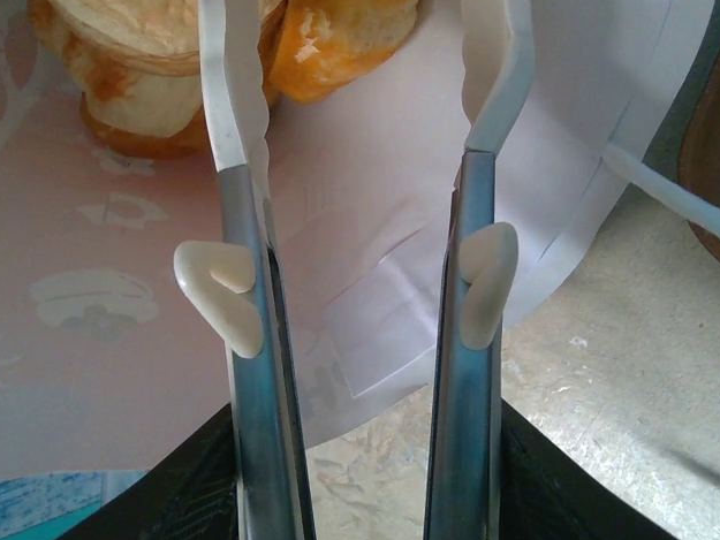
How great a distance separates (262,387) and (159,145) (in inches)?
8.40

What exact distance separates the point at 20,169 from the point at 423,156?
193mm

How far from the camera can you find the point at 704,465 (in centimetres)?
13.1

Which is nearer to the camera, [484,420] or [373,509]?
[484,420]

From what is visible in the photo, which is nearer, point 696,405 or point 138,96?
point 696,405

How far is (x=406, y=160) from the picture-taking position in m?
0.203

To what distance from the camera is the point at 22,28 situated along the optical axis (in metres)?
0.261

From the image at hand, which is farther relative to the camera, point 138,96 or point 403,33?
point 138,96

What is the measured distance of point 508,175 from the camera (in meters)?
0.161

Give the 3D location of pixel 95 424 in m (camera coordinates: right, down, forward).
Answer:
(-0.082, 0.048, 0.139)

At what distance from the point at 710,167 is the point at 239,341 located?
0.427ft

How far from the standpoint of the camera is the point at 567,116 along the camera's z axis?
0.150 m

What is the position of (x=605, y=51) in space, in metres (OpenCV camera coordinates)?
(0.078, -0.070, 0.142)

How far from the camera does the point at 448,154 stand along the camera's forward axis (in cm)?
18.6

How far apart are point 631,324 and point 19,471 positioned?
0.183 meters

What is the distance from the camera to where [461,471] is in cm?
7.4

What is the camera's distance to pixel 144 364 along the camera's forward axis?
0.529ft

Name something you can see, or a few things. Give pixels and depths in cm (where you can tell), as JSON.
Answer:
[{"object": "pale layered roll", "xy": [152, 50]}, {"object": "orange-brown pastry", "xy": [336, 38], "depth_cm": 17.1}]
